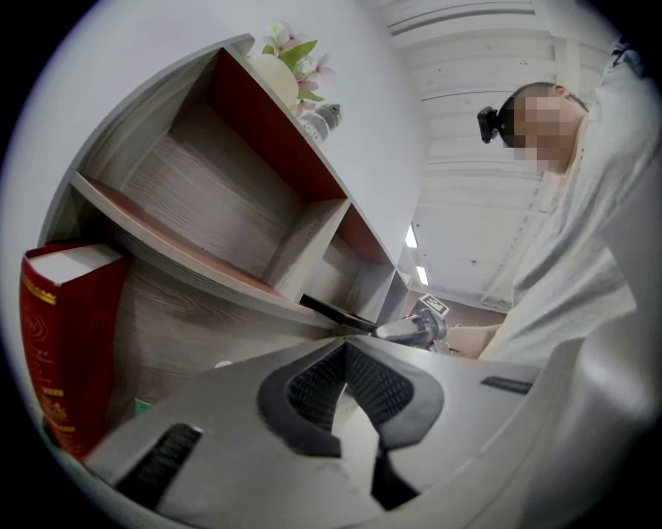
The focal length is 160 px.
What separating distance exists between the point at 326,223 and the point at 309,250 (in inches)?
2.20

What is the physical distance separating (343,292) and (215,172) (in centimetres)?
47.0

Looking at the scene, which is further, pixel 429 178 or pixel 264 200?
pixel 429 178

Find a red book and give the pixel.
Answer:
(67, 351)

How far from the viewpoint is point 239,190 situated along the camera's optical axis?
24.0cm

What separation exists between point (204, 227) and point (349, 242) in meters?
0.356

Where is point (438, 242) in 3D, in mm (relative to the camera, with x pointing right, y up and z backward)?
(1979, 400, -2725)

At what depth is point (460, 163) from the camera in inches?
50.23

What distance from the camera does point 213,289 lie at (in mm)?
227

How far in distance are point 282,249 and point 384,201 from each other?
50.2 centimetres

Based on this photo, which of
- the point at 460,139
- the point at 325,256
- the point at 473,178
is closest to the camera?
the point at 325,256

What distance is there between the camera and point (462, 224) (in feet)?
6.635

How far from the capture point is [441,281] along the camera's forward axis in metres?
4.161

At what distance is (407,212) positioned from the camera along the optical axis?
84.9 centimetres

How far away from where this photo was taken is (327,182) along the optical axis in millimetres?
252

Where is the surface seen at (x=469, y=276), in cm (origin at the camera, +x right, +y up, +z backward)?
(321.5, -33.3, -311.9)

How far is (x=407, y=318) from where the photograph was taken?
26.4cm
